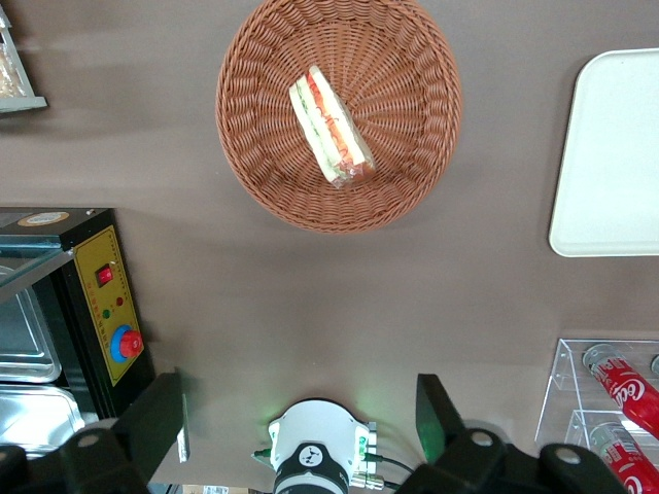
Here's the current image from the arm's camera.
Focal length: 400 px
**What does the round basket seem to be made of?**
Woven brown wicker

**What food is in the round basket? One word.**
Sandwich

**What's the z-distance of the yellow control panel at (108, 319) from the camera (metres)? Return JSON.**
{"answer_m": 0.593}

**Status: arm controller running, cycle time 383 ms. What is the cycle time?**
The cycle time is 383 ms.

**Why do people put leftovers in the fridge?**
The cold slows the growth of bacteria, so the food keeps longer.

**How big is the depth gap between the spot at pixel (195, 321) and the spot at pixel (575, 257) (metres)? Return JSON.**
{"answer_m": 0.103}

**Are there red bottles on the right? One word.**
Yes

